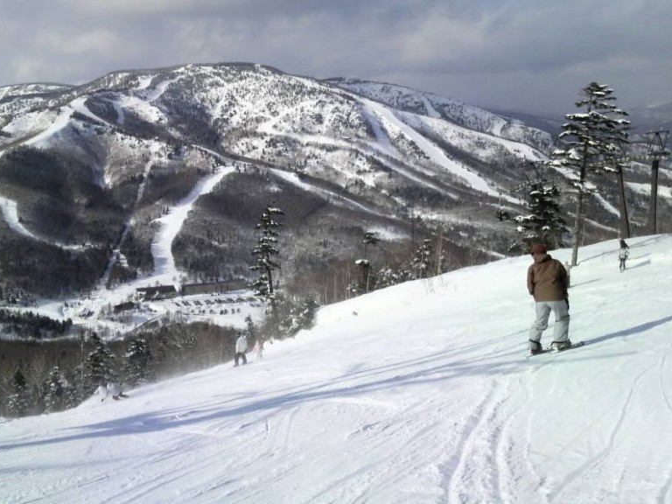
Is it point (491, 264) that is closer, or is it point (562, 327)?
point (562, 327)

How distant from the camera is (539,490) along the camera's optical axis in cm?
480

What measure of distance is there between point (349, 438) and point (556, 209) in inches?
1412

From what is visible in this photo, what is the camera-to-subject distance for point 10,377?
218ft

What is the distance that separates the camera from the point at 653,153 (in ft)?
109

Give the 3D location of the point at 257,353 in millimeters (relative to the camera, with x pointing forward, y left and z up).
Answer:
(18984, 2627, -3378)

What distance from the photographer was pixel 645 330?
10849 mm

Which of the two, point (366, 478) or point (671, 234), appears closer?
point (366, 478)

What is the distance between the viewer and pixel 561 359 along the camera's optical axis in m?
9.36

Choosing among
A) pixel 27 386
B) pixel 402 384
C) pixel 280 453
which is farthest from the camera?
pixel 27 386

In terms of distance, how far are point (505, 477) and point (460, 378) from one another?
12.8 ft

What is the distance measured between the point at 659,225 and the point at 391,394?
209 feet

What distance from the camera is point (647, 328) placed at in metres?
11.0

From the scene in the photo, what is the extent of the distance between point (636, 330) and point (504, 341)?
2321mm

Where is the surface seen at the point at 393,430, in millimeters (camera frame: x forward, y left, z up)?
(6682, -654, -2058)

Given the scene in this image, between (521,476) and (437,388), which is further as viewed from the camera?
(437,388)

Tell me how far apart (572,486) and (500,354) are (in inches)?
227

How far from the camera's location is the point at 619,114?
83.3 ft

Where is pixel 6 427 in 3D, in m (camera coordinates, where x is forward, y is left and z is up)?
(8.68, 5.19, -2.77)

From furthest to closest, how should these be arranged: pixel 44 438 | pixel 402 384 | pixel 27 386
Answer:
1. pixel 27 386
2. pixel 402 384
3. pixel 44 438

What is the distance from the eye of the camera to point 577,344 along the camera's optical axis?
10.1 metres

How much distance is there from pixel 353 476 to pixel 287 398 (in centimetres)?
385

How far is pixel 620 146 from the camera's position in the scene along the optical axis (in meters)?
27.0
